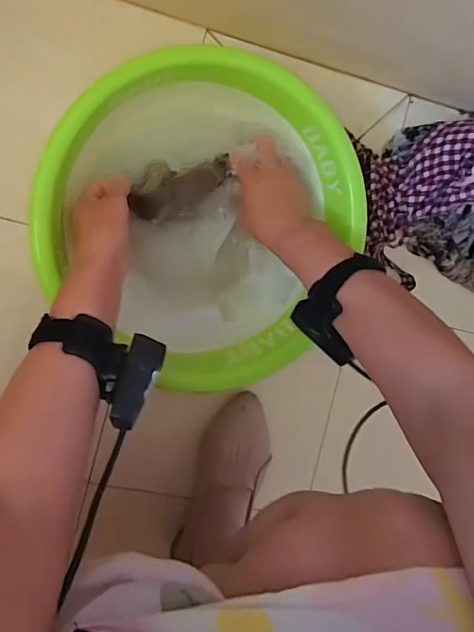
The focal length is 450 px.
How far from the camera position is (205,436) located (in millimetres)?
635

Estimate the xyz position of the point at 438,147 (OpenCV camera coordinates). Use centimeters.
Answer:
(24.0, -20.9, 55.3)

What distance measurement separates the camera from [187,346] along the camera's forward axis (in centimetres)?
56.6

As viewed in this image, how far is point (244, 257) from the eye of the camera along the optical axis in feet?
1.841

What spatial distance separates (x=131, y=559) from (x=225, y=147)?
40.5cm

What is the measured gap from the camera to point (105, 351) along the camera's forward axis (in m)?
0.366

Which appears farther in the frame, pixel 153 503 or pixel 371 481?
pixel 153 503

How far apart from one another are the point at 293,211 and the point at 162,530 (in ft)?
1.567

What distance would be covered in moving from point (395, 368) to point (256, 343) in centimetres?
18.1

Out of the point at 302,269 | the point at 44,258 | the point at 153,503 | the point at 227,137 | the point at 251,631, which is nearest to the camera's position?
the point at 251,631

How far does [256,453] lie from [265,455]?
14 mm

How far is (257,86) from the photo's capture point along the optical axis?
0.436m

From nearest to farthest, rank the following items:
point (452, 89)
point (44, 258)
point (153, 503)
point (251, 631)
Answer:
1. point (251, 631)
2. point (44, 258)
3. point (452, 89)
4. point (153, 503)

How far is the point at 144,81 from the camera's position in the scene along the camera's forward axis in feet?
1.318

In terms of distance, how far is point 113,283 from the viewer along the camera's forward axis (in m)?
0.391

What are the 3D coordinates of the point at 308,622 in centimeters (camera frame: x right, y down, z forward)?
(3.0, 14.3, 27.7)

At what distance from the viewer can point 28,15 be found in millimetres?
434

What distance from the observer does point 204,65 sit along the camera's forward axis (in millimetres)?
407

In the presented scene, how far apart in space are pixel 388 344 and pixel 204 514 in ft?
1.151

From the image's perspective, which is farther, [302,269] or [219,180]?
[219,180]

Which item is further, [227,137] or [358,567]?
[227,137]

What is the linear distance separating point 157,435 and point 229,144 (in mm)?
384

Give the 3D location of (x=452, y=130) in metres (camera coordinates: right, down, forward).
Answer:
(0.256, -0.229, 0.548)
